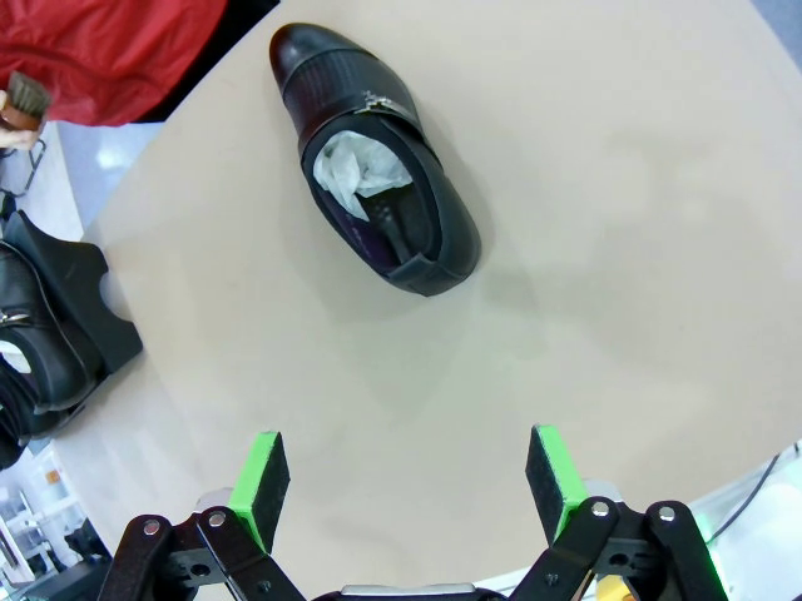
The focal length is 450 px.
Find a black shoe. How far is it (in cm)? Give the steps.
Pixel: (327, 107)
Edges: (309, 185), (421, 130)
Size in pixels = sqrt((421 - 309)^2 + (185 - 130)^2) = 125 px
Actual size: about 8.6 cm
Distance from the camera = focal length * actual size / size in pixels = 450 * 8.6 / 125 = 31.0 cm
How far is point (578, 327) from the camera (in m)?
0.330
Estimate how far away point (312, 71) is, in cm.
31.7
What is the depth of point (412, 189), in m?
0.328
